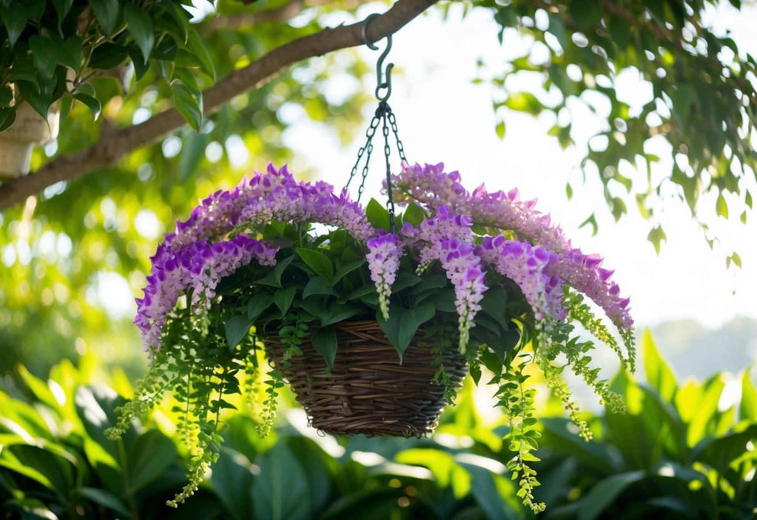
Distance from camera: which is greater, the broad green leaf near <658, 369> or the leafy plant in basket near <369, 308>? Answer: The broad green leaf sits farther back.
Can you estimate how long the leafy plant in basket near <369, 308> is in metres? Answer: around 0.70 m
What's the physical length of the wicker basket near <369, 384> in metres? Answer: About 0.27 m.
